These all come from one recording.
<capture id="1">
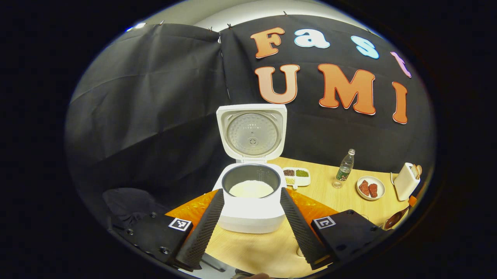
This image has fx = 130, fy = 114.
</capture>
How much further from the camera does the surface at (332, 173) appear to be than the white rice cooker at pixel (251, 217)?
32.2 centimetres
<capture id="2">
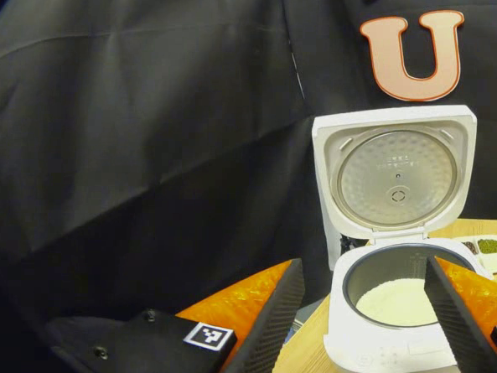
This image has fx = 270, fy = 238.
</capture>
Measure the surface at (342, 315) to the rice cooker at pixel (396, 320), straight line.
13.3 centimetres
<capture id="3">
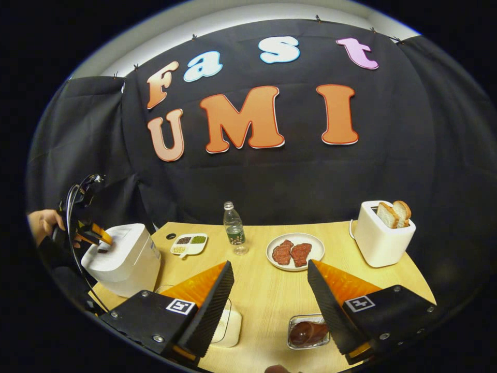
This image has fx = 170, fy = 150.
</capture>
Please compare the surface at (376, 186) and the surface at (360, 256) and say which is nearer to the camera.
The surface at (360, 256)
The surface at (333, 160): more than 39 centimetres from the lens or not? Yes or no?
Yes
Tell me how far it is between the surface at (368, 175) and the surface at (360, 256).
38.7 centimetres
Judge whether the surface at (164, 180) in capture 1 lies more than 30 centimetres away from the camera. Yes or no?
Yes
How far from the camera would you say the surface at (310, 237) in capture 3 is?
55.3 centimetres
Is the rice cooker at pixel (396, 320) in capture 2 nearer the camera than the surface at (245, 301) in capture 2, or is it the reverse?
The surface at (245, 301) in capture 2
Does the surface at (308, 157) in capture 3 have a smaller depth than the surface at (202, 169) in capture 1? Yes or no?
Yes
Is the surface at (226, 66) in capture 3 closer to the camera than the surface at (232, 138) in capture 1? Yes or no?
No
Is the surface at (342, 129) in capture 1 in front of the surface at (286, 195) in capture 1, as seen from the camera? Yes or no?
No
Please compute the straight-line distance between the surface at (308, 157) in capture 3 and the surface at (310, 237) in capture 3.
36.0 centimetres
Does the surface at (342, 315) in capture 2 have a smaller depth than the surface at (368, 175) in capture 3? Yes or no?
Yes
